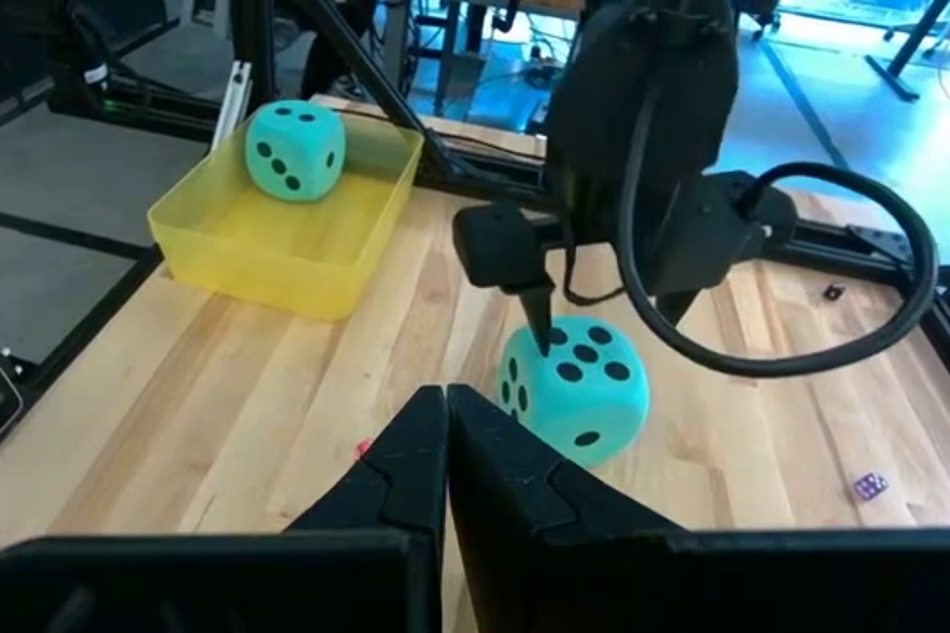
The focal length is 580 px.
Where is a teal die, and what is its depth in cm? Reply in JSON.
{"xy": [573, 392], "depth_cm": 36.7}
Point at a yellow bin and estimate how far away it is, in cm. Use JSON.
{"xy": [258, 258], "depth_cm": 46.8}
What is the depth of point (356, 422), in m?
0.429
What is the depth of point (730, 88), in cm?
20.8
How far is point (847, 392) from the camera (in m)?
0.496
